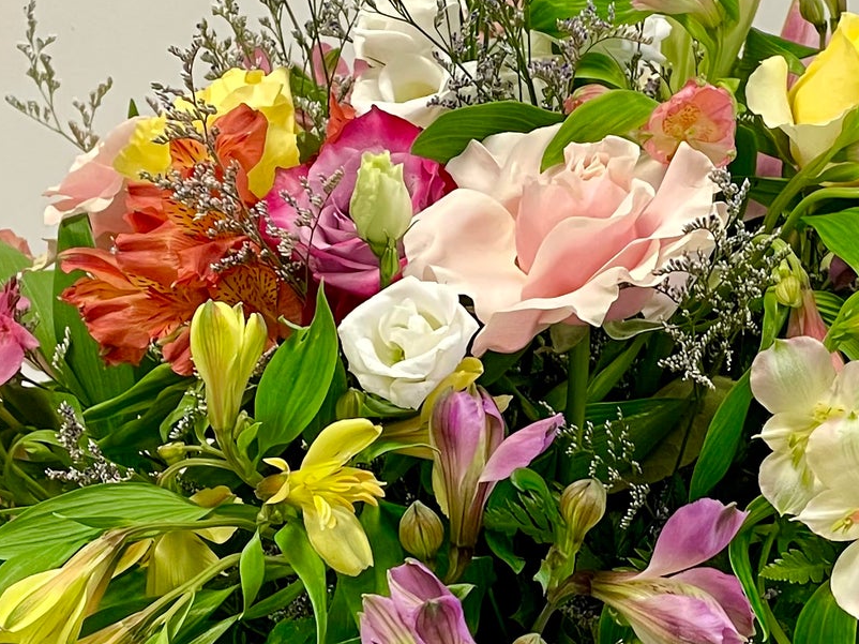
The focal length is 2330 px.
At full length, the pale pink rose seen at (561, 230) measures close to 83 millimeters.
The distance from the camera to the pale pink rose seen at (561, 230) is 614 millimeters.
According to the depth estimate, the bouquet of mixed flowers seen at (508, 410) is 679 millimeters from the camera.
